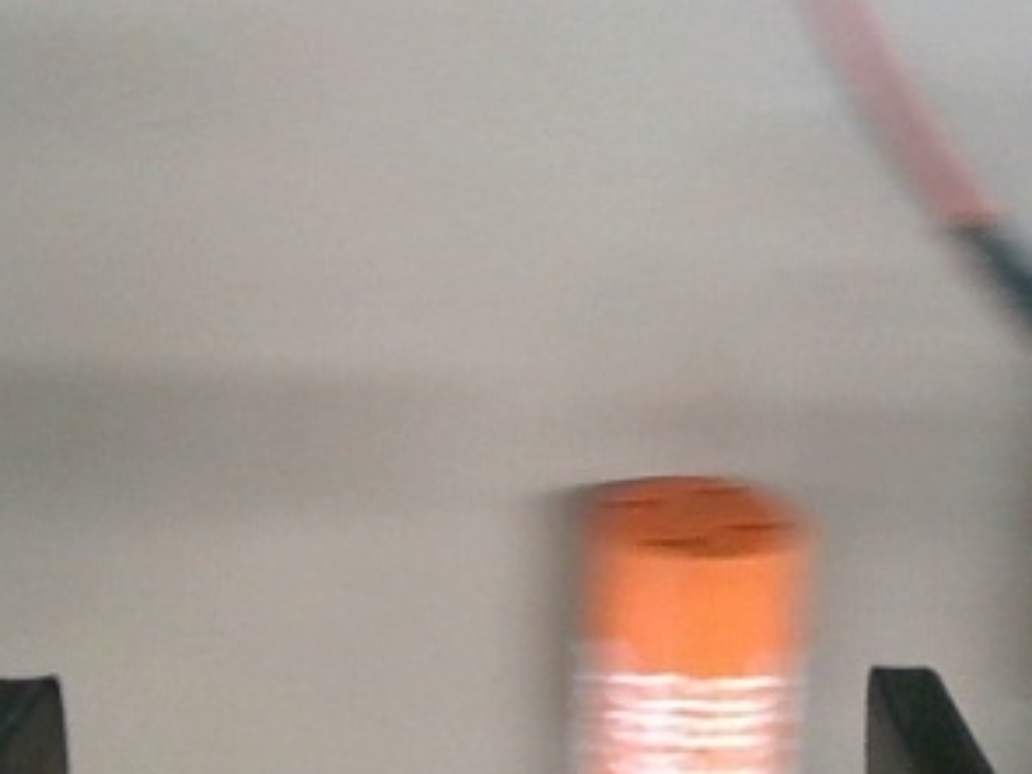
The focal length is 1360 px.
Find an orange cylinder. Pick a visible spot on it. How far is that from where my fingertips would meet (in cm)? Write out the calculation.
Where the fingertips would meet: pixel (475, 703), depth ~ 16.4 cm
Orange cylinder: pixel (694, 632), depth ~ 29.4 cm
Ahead = object depth - fingertip depth = 29.4 - 16.4 = 13.0 cm
Right of the fingertips ~ 3.9 cm
Down from the fingertips ~ 3.4 cm
Straight-line distance = sqrt(ahead**2 + right**2 + down**2) = sqrt(13.0**2 + 3.9**2 + 3.4**2) = 14.0 cm
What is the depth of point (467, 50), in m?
0.301
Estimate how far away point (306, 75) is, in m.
0.298
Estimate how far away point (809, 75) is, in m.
0.313
